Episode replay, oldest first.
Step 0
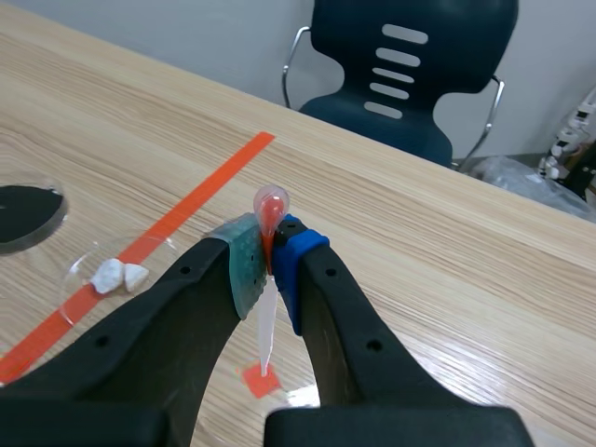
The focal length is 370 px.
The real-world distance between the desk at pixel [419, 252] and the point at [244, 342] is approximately 17.3cm.
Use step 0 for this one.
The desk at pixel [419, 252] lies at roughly 33.0cm from the camera.
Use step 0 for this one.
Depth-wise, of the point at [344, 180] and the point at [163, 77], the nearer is the point at [344, 180].
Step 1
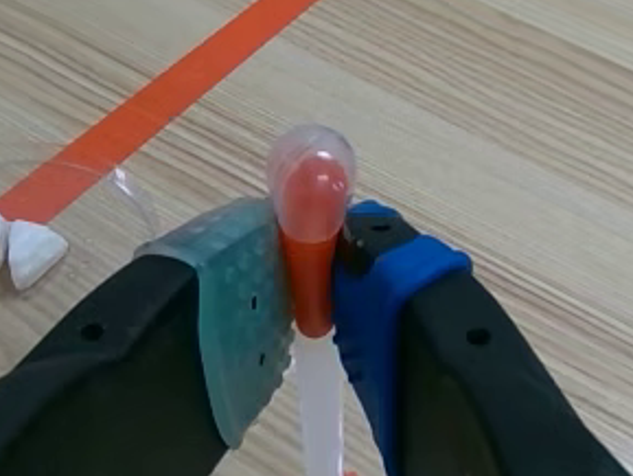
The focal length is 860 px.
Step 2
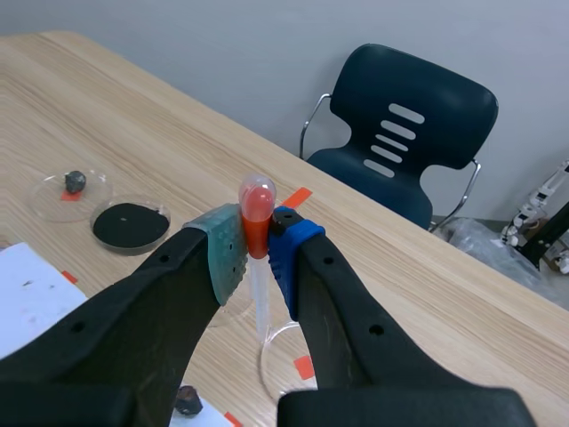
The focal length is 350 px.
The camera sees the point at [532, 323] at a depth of 45.3cm.
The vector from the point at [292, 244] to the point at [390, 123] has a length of 104.6cm.
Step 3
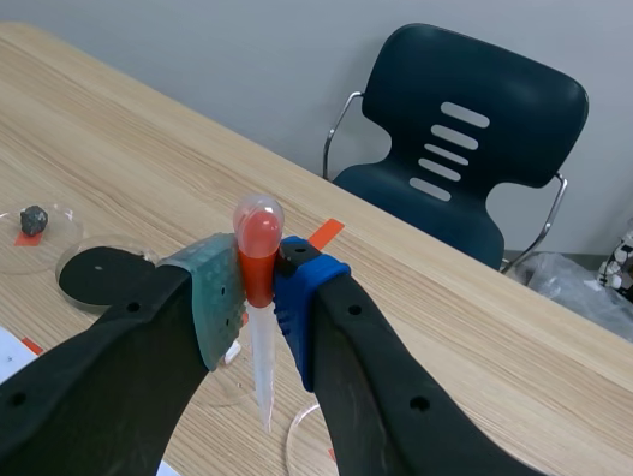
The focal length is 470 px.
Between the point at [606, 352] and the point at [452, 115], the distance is 68.0cm.
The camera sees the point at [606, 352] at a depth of 49.3cm.
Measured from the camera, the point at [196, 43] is 104.8cm away.
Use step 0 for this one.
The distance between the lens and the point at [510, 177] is 138.6cm.
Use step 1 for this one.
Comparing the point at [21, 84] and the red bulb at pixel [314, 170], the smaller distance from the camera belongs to the red bulb at pixel [314, 170].
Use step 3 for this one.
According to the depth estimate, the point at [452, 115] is 105.0cm from the camera.
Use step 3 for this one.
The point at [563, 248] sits 172.8cm from the camera.
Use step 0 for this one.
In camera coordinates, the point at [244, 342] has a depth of 25.6cm.
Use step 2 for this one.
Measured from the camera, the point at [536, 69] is 117.5cm away.
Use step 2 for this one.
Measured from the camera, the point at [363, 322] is 6.1cm away.
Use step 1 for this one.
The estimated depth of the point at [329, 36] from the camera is 35.6cm.
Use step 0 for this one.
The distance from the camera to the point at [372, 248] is 32.8cm.
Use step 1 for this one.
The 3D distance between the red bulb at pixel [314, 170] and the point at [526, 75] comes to 25.8cm.
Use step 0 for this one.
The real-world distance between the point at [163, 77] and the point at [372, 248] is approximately 36.5cm.
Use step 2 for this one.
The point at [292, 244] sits 9.3cm from the camera.
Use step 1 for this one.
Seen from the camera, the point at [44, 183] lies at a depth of 29.8cm.
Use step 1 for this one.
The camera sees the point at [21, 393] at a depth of 7.8cm.
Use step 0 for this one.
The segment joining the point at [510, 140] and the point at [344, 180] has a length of 141.8cm.
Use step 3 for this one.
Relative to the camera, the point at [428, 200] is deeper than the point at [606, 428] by 74.8cm.
